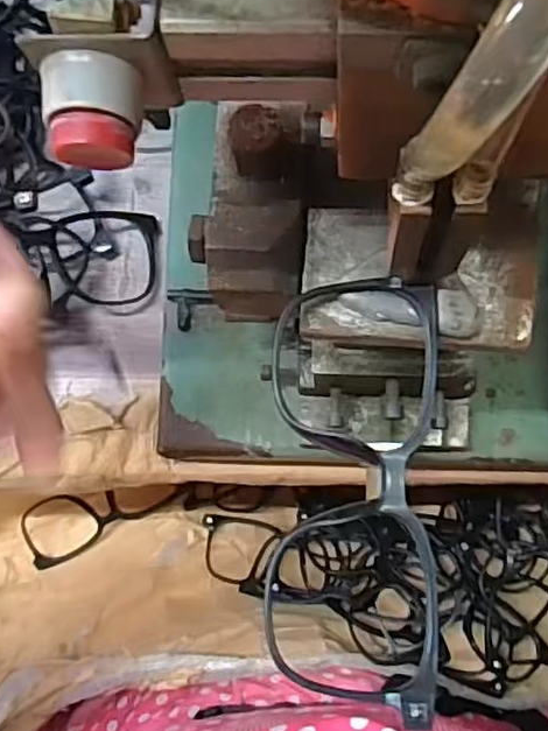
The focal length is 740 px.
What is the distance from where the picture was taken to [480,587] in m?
0.492

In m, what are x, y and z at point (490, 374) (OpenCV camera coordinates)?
(0.113, 0.005, 0.379)

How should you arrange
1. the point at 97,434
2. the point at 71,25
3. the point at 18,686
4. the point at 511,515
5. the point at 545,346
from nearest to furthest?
the point at 71,25, the point at 545,346, the point at 97,434, the point at 18,686, the point at 511,515

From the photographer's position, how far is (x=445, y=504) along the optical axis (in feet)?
1.817

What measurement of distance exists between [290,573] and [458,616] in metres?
0.134

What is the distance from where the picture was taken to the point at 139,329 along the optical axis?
0.448 m

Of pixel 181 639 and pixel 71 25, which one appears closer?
pixel 71 25

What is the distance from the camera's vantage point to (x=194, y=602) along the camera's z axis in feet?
1.757

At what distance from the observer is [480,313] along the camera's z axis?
9.46 inches

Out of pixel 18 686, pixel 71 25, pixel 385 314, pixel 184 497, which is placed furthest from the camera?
pixel 184 497

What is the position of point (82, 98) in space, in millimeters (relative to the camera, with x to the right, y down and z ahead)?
(-41, -57, 167)

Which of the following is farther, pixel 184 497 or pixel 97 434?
pixel 184 497

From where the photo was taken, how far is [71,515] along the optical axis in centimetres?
62.4

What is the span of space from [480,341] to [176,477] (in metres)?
0.235

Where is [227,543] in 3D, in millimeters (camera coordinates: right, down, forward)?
(-36, 140, 570)

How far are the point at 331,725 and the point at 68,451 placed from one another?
0.218m

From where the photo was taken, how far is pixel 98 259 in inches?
17.85

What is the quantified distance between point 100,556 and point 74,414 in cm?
21.7

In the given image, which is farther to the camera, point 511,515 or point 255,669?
point 511,515

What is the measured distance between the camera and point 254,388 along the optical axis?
1.271ft

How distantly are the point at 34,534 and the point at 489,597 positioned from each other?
1.228 ft

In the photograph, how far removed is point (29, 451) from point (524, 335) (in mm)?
175

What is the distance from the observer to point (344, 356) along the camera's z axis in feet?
1.004
